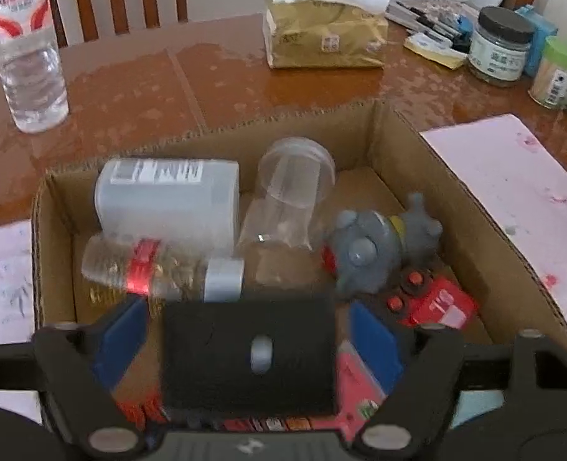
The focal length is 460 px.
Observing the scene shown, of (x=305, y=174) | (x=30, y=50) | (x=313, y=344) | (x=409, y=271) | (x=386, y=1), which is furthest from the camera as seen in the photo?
(x=386, y=1)

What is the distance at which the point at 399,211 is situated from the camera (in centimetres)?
33.8

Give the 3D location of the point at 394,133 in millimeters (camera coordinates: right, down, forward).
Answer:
(81, -69, 325)

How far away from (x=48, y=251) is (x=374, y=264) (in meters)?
0.19

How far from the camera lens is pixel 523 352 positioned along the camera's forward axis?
0.09 metres

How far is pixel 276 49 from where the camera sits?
463mm

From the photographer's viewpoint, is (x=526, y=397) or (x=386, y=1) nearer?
(x=526, y=397)

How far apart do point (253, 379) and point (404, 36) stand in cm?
54.3

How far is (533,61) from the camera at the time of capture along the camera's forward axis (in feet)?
1.60

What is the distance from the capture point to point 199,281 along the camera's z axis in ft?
0.79

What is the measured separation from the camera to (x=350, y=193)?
34.9 cm

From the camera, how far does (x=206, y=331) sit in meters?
0.14

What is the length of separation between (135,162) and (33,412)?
16.3cm

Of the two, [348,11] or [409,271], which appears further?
[348,11]

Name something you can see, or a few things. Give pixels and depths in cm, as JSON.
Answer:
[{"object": "black block", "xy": [249, 357], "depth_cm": 14.0}]

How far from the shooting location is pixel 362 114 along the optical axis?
331mm

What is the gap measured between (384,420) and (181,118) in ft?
1.29

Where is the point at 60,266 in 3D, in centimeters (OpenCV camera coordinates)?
(-13.4, 2.4, 25.8)
